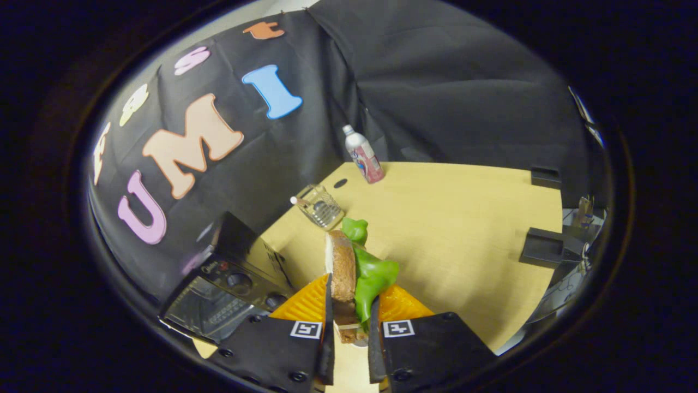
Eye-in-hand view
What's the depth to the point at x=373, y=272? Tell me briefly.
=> The depth is 113 mm.
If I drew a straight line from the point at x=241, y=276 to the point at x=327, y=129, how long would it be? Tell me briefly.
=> roughly 729 mm
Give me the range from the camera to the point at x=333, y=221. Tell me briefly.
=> It's roughly 430 mm from the lens.
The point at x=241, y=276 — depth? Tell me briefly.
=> About 176 mm.
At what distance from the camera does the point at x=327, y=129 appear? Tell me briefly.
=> I'd say 724 mm.
